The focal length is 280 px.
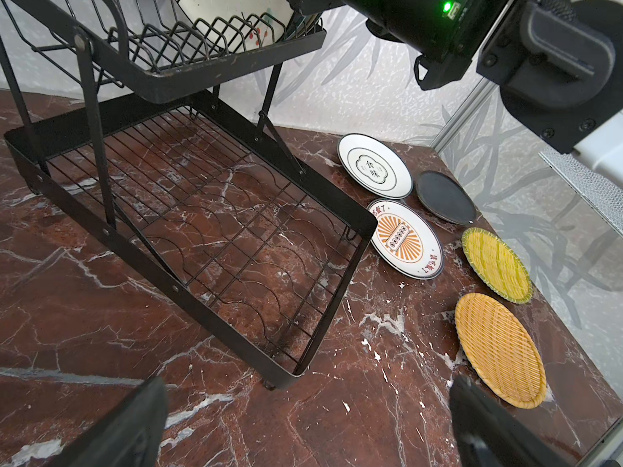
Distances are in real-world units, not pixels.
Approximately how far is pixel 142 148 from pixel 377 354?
1.545ft

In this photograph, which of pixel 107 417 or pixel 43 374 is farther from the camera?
pixel 43 374

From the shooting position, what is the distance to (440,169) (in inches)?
32.85

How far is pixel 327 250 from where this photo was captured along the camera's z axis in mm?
484

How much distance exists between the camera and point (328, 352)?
1.256 feet

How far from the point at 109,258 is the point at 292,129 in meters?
0.448

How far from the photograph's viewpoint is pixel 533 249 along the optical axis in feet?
2.392

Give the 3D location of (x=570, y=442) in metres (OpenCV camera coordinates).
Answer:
(0.414, 0.312, 0.457)

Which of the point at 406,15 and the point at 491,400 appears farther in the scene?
the point at 406,15

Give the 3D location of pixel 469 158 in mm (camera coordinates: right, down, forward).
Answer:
(478, -211, 860)

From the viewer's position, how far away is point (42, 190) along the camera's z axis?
32.1cm

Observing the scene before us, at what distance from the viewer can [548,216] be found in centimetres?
70.0

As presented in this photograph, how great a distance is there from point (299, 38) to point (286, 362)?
34.0 centimetres

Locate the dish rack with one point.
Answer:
(169, 281)

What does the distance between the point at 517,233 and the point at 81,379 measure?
921 millimetres

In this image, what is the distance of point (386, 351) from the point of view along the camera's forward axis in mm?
416

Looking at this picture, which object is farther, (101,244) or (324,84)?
(324,84)

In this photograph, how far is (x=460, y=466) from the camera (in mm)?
364
